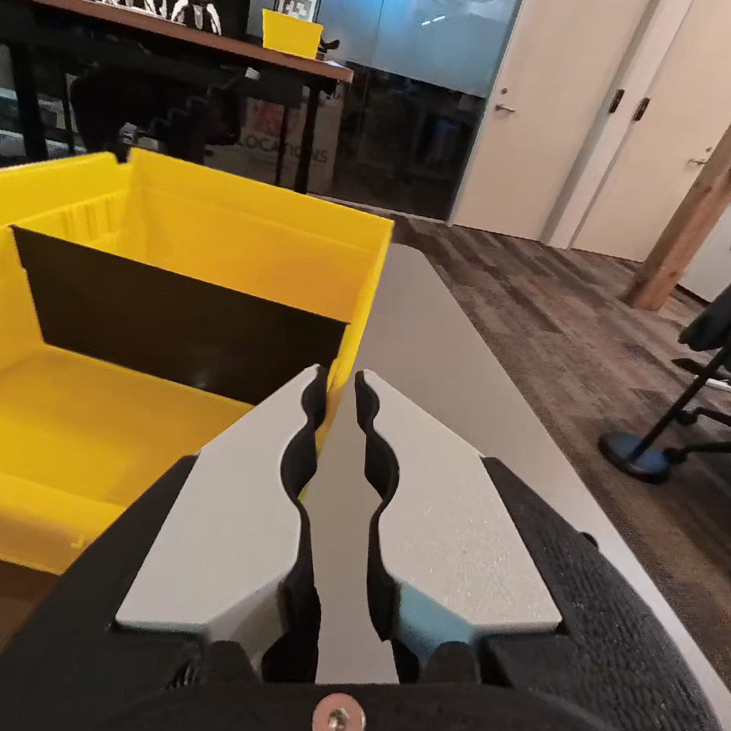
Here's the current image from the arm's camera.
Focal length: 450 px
Figure out the depth difference between the point at (x=133, y=96) and the closer point at (x=32, y=539)
Answer in m. A rough figure will do. Digits only.
1.39
Figure out the depth difference between the point at (x=124, y=254) and the closer point at (x=19, y=332)
Answer in m. A rough figure will do. Digits only.
0.09
Order the point at (x=468, y=136) and the point at (x=419, y=470) by distance to the camera: which is closest?
point at (x=419, y=470)
If I'm looking through this camera, how far away is the point at (x=76, y=395) (m)? A rough figure will do. Digits only.
0.24
Can you estimate how far the point at (x=32, y=539) is from the point at (x=124, y=254) (m)? A rough figure will do. Digits only.
0.26
Taking depth into account, what's the distance between the point at (x=19, y=332) and the point at (x=76, y=395) (m)? A rough figure will do. Digits only.
0.05
I'm wondering how far the point at (x=419, y=470) is from the point at (x=468, y=136). Answer in m. A rough figure will do. Digits only.
4.26
